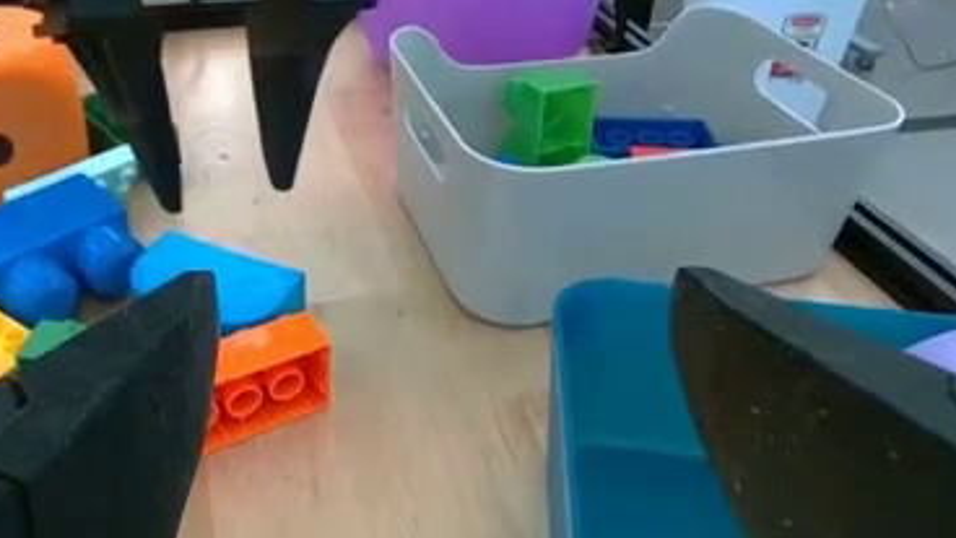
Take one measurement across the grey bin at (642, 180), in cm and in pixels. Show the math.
Actual span ≈ 20.2 cm
Edge pixels: (397, 182), (887, 143)
Span in pixels = √((887 - 397)² + (182 - 143)²) = 492 px
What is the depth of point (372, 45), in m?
0.547
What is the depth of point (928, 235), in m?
1.841
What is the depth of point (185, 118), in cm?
49.0
